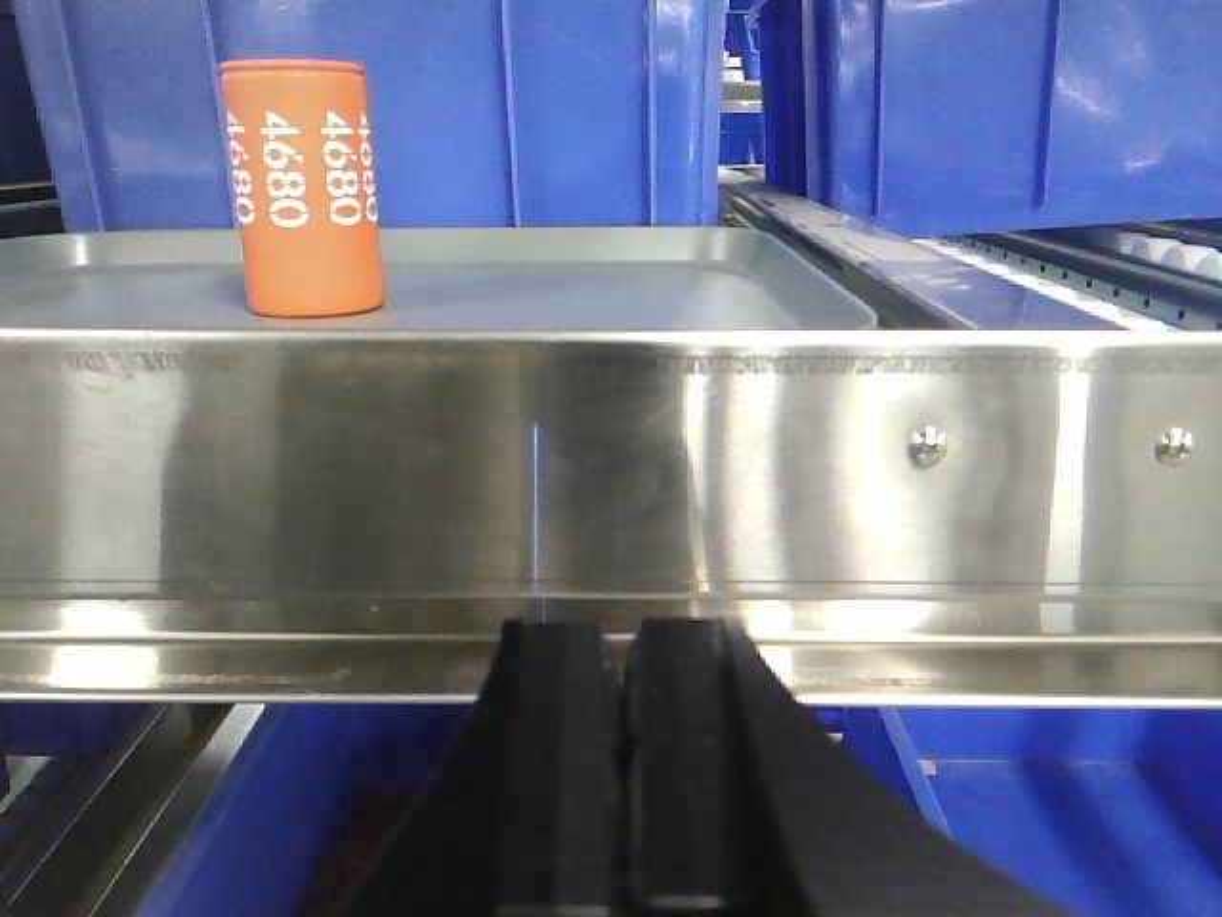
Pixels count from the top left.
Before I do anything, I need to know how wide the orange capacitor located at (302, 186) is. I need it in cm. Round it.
about 4 centimeters
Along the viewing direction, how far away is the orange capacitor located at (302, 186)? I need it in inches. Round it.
about 12 inches
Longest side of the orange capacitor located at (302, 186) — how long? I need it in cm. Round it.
about 8 centimeters
